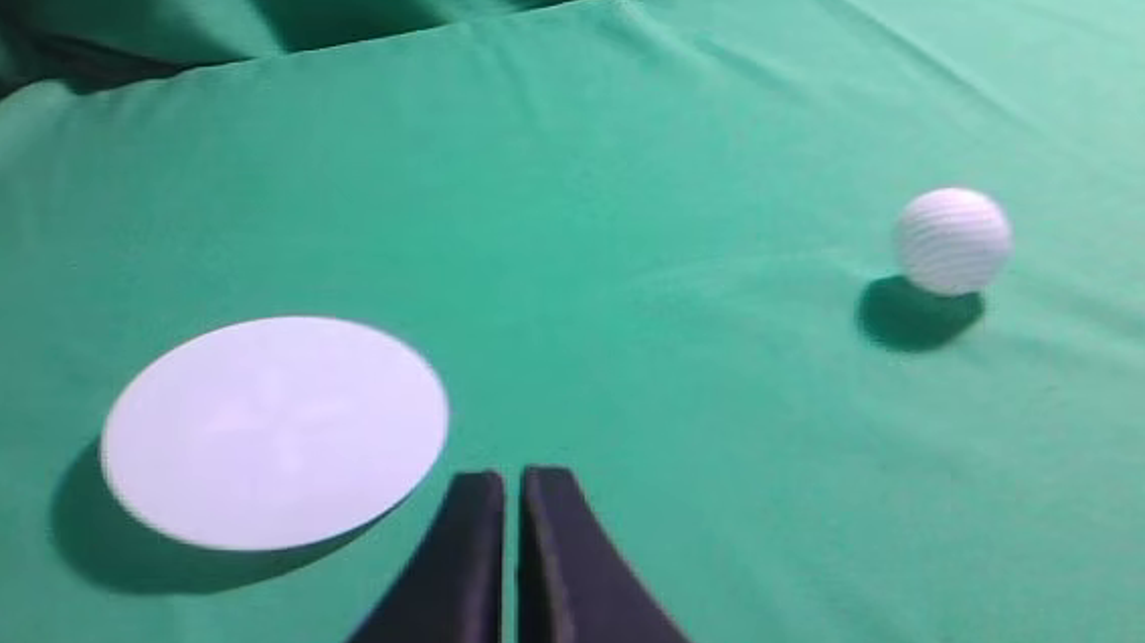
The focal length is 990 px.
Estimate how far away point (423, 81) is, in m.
0.622
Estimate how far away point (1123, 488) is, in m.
0.293
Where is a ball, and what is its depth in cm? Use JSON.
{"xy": [953, 239], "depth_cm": 35.5}
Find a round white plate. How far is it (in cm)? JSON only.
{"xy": [274, 429], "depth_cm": 35.0}
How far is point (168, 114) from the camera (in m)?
0.625
